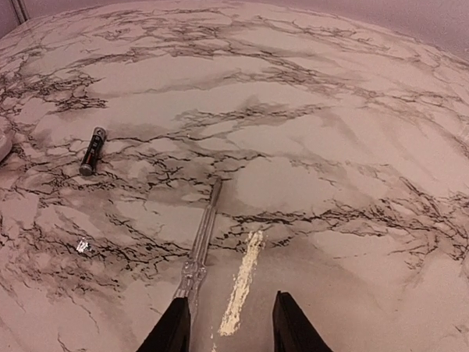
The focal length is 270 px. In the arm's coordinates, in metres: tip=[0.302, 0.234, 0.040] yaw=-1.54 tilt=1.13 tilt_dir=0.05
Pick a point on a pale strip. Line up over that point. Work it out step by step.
Pale strip: pixel (241, 288)
Going straight down, the gripper lands at: (232, 318)
Offset right in the image ≈ 0.004 m
Offset up in the image ≈ 0.016 m
Image right, in the arm's axes = (cos(yaw), sin(yaw)) = (cos(-1.54), sin(-1.54)) = (0.031, -1.000)
Image up, in the arm's axes = (-sin(yaw), cos(yaw)) = (1.000, 0.031)
Move = offset right * image right + offset up * image up = 0.004 * (0.031, -1.000) + 0.016 * (1.000, 0.031) = (0.016, -0.004) m
Target = tip + move = (0.302, 0.234) + (0.016, -0.004) = (0.318, 0.230) m
Distance to move = sqrt(0.016^2 + (-0.004)^2) = 0.016 m
Already lined up (within 0.02 m)? 0.016 < 0.02, so yes
